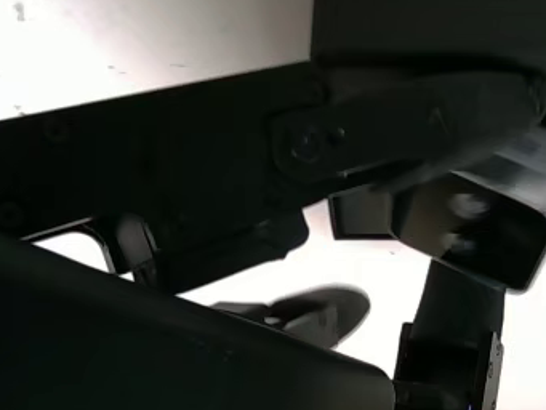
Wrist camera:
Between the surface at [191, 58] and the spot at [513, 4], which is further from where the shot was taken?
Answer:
surface at [191, 58]
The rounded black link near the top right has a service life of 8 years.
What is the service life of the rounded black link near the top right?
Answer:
The rounded black link has a service life of 8 years.
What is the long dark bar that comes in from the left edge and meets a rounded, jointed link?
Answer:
It looks like part of the gripper's own mechanism.
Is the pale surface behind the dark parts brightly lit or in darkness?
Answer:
The pale surface is brightly lit.
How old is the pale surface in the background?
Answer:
The photo doesn't show how old the pale surface is, so I can't tell.
